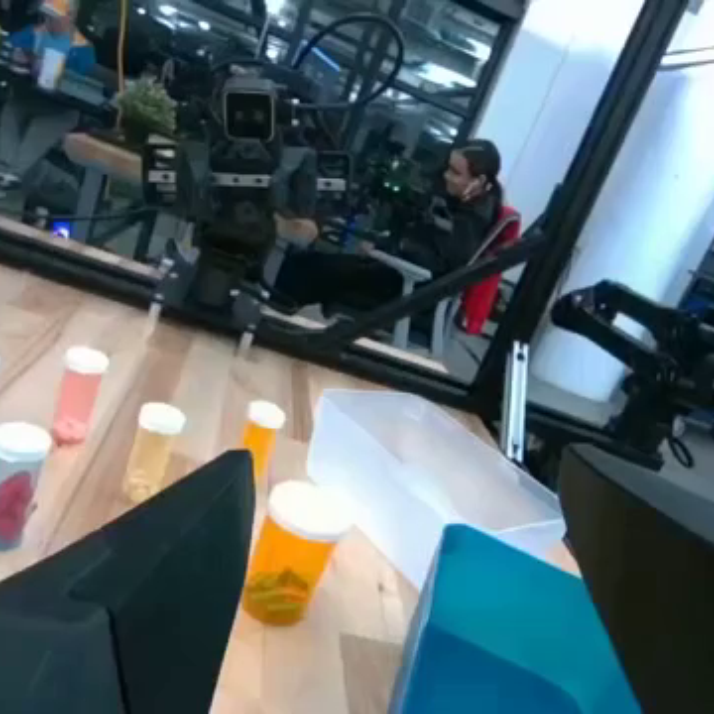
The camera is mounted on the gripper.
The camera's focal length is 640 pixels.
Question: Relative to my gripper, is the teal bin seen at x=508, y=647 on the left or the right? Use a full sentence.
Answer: In the photo, the teal bin is found to the right of the gripper.

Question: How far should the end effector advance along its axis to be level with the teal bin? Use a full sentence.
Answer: In the gripper's forward direction, the gap from the tips to the teal bin measures 0.215 m.

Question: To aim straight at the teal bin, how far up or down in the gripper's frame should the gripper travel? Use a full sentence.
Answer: In the gripper frame, the vertical correction needed to align with the teal bin is 0.244 m down.

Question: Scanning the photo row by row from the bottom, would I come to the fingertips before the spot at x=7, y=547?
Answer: No.

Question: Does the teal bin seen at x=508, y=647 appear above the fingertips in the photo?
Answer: No.

